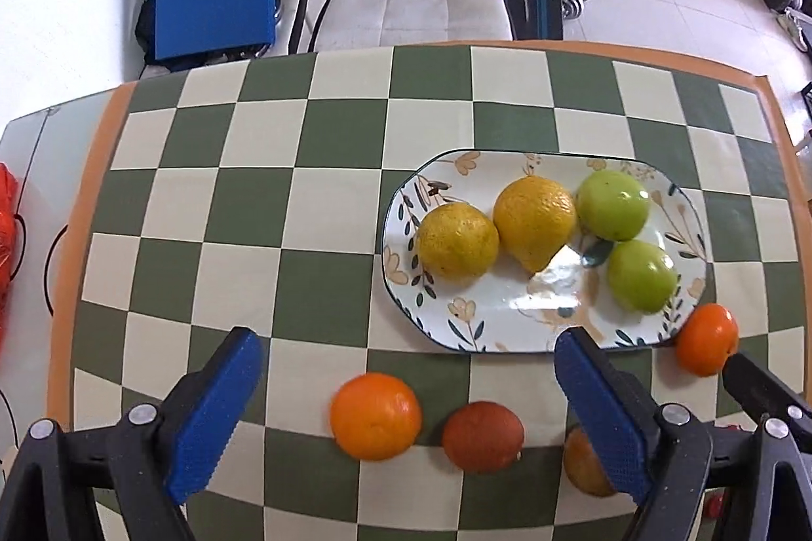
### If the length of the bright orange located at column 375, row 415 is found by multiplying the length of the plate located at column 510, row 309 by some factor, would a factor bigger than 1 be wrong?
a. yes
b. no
a

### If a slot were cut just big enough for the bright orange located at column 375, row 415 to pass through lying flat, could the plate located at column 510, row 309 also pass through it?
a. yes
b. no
b

